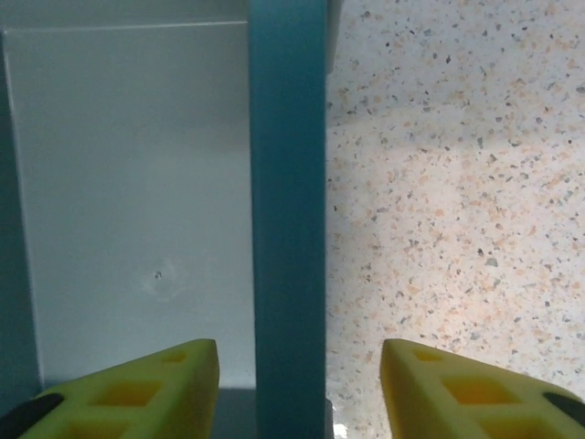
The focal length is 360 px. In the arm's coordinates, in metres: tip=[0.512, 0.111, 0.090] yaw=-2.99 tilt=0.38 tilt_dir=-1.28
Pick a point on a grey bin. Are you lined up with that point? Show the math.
Grey bin: at (124, 169)
Going straight down, the gripper lands at: (299, 356)
Error right in the picture ≈ -0.083 m
Error up in the picture ≈ 0.054 m
Picture right, in the arm's axes = (cos(yaw), sin(yaw)) = (cos(-2.99), sin(-2.99)) = (-0.989, -0.151)
Picture up, in the arm's axes = (-sin(yaw), cos(yaw)) = (0.151, -0.989)
Move = error right × picture right + error up × picture up = -0.083 × (-0.989, -0.151) + 0.054 × (0.151, -0.989) = (0.090, -0.041) m
New position = tip + move = (0.512, 0.111) + (0.090, -0.041) = (0.602, 0.070) m
Distance to move = √(0.090² + (-0.041)²) = 0.099 m
Lined up (within 0.02 m)? 0.099 ≥ 0.02, so no
